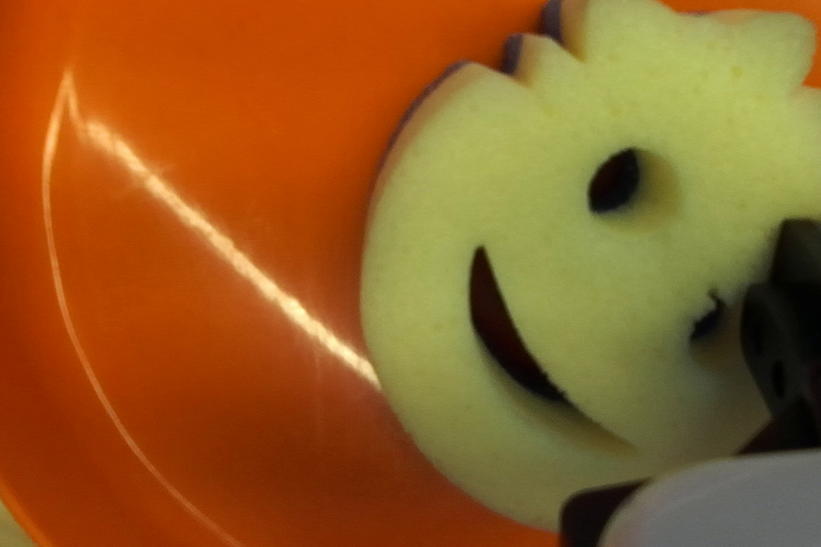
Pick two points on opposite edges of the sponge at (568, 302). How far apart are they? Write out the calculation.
True size ≈ 10.3 cm
Endpoints: (480, 501), (698, 14)
Size in pixels = sqrt((698 - 480)^2 + (501 - 14)^2) = 534 px
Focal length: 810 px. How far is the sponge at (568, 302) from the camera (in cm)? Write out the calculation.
Distance = focal length * true size / size in pixels = 810 * 10.3 / 534 = 15.6 cm
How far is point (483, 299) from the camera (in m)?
0.169
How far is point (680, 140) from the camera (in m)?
0.149
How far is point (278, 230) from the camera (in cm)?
17.7
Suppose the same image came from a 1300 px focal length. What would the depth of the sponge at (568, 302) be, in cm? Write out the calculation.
Distance = focal length * true size / size in pixels = 1300 * 10.3 / 534 = 25.1 cm
